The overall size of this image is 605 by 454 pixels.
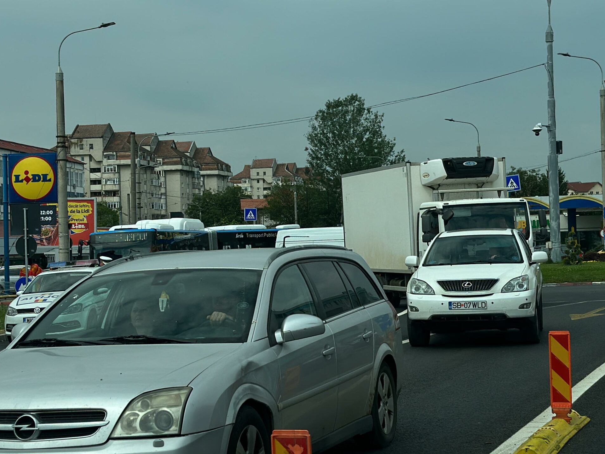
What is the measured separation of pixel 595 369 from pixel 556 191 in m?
23.7

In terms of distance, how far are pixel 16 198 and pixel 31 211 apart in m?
1.72

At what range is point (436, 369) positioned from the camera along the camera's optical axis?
10966 mm

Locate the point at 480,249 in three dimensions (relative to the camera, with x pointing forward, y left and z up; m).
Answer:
(14.18, -2.86, -0.36)

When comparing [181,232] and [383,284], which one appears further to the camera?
[181,232]

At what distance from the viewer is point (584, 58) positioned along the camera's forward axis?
42918 mm

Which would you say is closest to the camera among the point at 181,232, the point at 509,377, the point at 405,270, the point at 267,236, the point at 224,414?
the point at 224,414

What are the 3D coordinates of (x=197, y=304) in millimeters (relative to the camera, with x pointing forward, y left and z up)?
(5196, 620, -457)

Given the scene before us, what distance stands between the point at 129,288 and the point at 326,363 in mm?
1313

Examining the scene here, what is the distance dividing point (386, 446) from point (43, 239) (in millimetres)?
64669

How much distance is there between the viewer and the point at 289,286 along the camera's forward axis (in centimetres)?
562

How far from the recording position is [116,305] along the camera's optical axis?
5388mm

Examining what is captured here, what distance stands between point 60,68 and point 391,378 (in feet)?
69.7

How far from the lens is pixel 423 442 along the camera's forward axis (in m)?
6.91

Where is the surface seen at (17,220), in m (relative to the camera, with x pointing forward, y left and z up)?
(24.20, 7.81, 0.18)

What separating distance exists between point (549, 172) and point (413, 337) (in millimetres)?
22308

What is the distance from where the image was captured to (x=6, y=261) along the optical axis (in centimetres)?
2684

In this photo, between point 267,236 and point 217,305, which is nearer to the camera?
point 217,305

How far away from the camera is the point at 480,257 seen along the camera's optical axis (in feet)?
46.1

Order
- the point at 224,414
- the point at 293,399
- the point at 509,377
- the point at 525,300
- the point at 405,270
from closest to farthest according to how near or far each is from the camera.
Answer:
the point at 224,414 < the point at 293,399 < the point at 509,377 < the point at 525,300 < the point at 405,270

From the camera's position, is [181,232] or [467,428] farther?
[181,232]

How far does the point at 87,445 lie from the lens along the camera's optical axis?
398 cm

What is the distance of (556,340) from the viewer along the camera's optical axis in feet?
23.7
